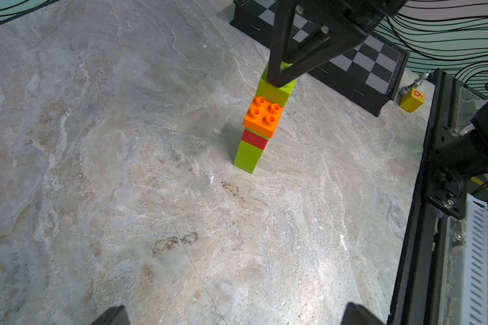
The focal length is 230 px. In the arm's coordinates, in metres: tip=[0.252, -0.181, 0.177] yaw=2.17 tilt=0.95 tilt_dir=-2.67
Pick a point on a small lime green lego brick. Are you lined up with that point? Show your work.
Small lime green lego brick: at (277, 95)
Going straight down, the gripper lands at: (208, 311)
Gap right in the image ≈ 0.056 m
Gap up in the image ≈ 0.188 m
Image right, in the arm's axes = (cos(yaw), sin(yaw)) = (cos(2.17), sin(2.17)) = (-0.564, 0.826)
Image up, in the arm's axes = (-sin(yaw), cos(yaw)) = (-0.826, -0.564)
Move = gap right · image right + gap up · image up = 0.056 · (-0.564, 0.826) + 0.188 · (-0.826, -0.564) = (-0.187, -0.060) m
Goal = tip + move = (0.252, -0.181) + (-0.187, -0.060) = (0.065, -0.241) m
Distance to move = √((-0.187)² + (-0.060)²) = 0.196 m
Lined up (within 0.02 m)? 0.196 ≥ 0.02, so no
